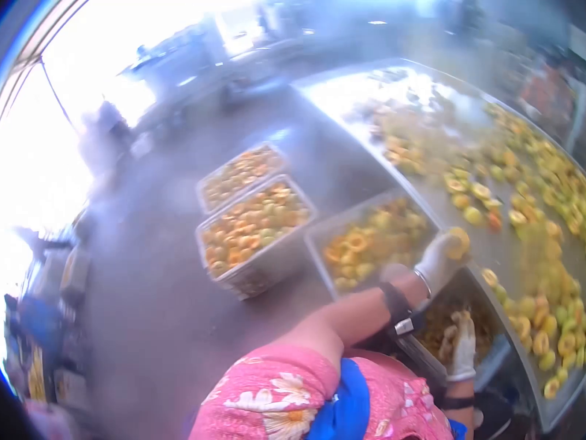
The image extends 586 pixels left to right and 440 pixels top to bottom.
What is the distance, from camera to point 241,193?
1.102 metres

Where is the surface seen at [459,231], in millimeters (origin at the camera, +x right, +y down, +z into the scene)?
(331, 21, 358)

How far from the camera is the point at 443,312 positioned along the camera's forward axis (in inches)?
23.79

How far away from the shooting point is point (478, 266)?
41.5 cm

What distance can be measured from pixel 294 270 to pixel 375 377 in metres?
0.771

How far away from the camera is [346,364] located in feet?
0.860

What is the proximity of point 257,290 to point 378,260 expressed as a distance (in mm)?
591

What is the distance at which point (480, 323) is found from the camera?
1.800 ft

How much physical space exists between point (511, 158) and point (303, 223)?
0.936 metres

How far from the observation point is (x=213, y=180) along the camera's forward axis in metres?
1.209

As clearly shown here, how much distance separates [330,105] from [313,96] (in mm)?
273

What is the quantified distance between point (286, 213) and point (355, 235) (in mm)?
320

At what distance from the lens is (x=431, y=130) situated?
2.459 ft

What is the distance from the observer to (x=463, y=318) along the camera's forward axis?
341 millimetres

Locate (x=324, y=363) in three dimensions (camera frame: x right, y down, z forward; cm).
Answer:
(3.3, 16.3, 21.7)

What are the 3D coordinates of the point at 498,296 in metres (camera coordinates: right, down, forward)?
(0.486, 0.183, 0.344)

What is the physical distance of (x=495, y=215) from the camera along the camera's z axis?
469 millimetres

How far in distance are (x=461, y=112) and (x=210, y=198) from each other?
1355mm
